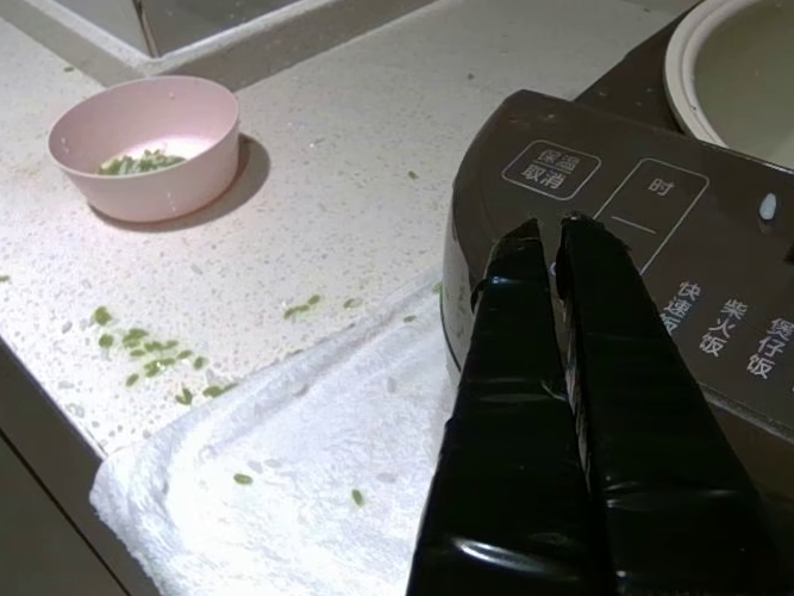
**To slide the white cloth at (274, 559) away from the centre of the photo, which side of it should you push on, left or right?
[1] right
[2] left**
1

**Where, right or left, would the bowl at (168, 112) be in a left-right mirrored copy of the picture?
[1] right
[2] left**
1

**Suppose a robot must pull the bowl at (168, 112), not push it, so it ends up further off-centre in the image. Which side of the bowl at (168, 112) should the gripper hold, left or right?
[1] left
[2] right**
1

